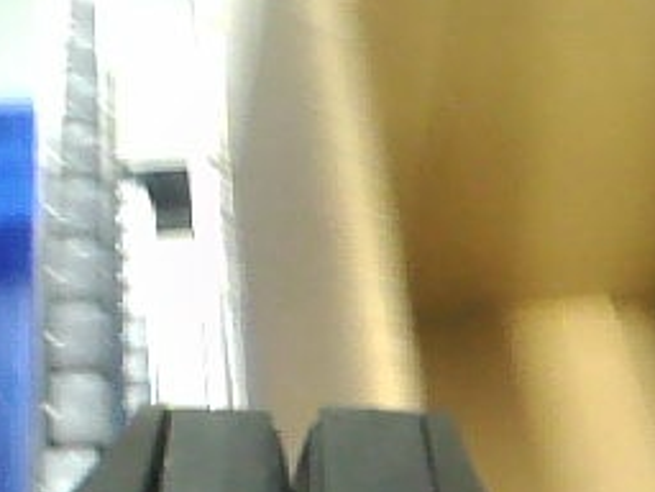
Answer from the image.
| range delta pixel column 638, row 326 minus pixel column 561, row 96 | 9.4 cm |
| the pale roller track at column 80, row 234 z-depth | 55.6 cm |
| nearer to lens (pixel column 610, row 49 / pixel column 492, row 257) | pixel column 610, row 49 |
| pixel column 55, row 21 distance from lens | 64.0 cm |
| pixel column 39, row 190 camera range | 57.0 cm |
